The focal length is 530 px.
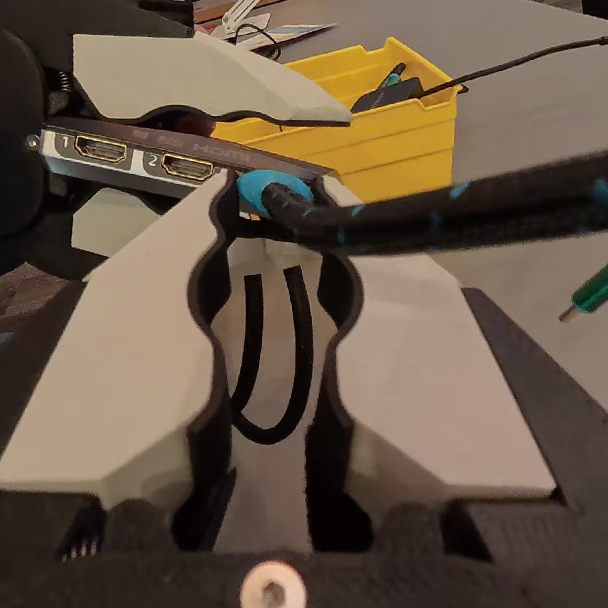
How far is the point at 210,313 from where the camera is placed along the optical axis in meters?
0.107

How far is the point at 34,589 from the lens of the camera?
5.3cm

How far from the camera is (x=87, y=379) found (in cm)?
7.6

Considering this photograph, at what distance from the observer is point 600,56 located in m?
0.672

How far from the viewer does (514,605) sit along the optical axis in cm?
5.5

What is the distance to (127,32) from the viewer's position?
0.155 meters

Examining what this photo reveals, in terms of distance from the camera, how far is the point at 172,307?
8.8cm

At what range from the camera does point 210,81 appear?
15.8 cm

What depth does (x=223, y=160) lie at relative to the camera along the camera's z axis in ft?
0.495
